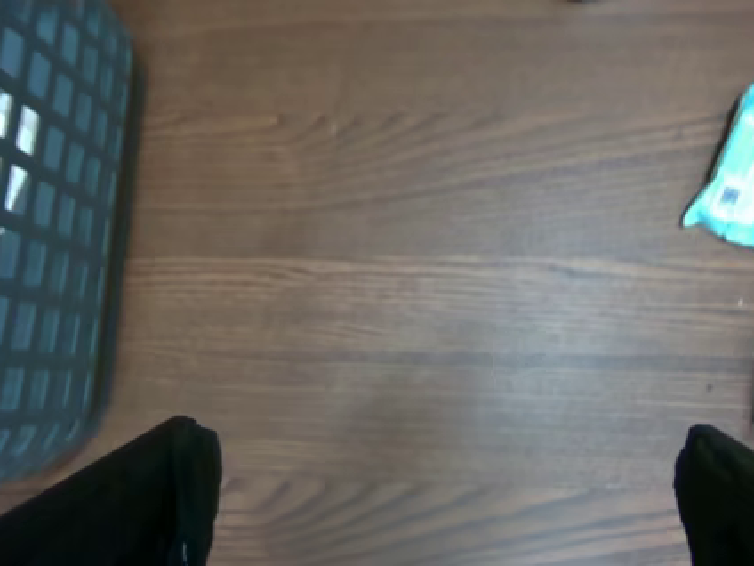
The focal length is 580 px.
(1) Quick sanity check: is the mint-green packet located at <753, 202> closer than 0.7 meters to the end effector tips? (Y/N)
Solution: Y
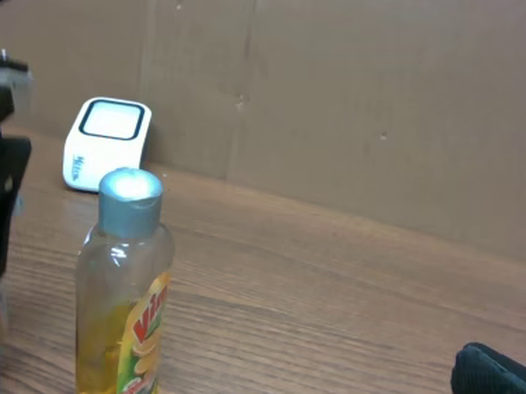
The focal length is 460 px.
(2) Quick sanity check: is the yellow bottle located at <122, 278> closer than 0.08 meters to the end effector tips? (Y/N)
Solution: N
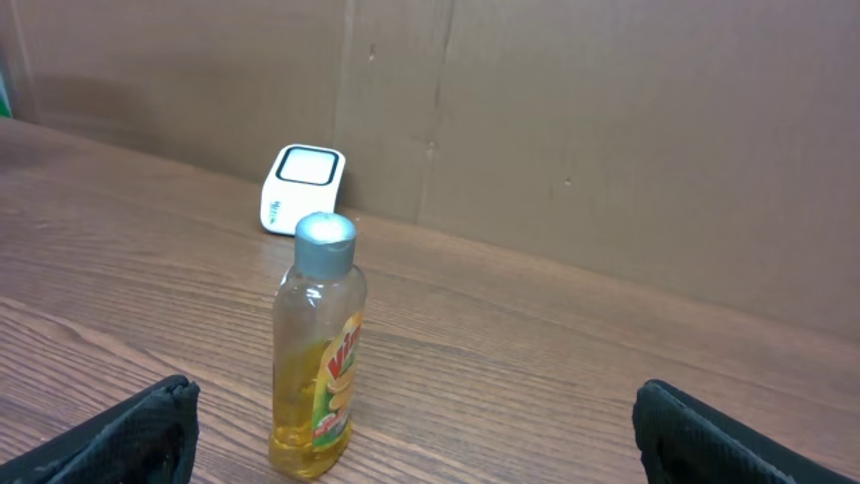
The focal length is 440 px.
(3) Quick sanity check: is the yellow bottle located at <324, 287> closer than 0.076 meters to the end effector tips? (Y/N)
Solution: N
